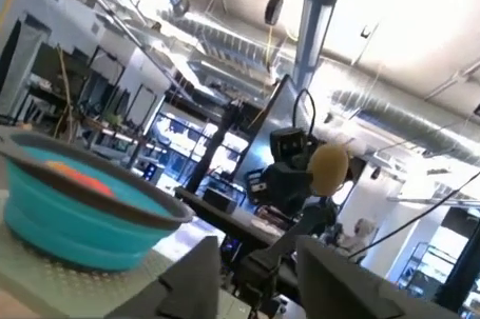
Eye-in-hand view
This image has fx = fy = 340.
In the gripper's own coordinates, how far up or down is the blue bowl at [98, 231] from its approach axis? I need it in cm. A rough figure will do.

Down: 7 centimetres.

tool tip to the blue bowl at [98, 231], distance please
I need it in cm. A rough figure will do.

21 centimetres.

